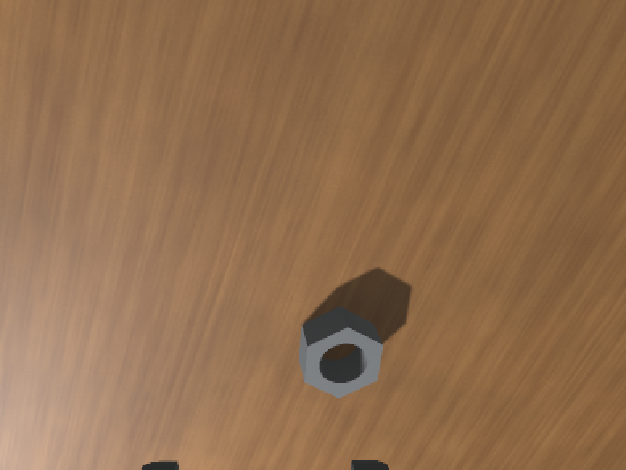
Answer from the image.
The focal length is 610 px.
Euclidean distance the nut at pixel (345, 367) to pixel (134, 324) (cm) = 9
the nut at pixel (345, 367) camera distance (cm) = 27
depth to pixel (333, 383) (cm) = 26
